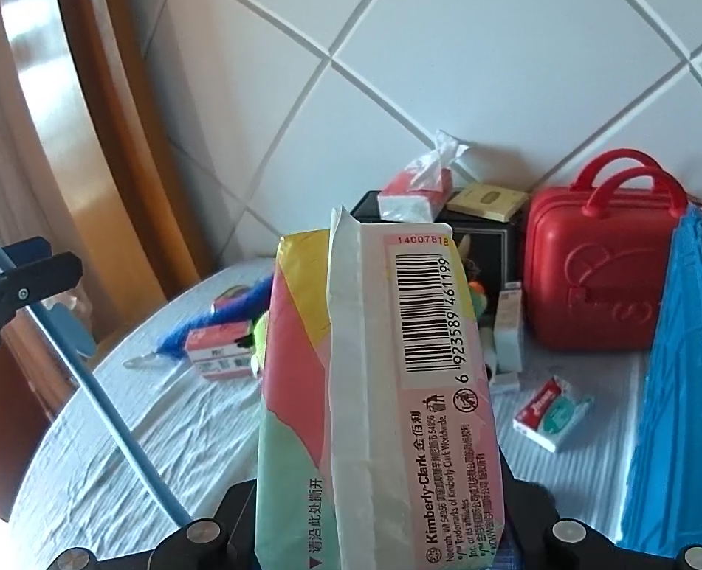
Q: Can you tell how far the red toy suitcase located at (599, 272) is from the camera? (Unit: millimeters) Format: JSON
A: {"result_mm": 546}
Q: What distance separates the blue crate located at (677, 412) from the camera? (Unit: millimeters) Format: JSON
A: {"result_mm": 250}
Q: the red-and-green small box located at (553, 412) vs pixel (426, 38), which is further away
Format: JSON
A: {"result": "pixel (426, 38)"}
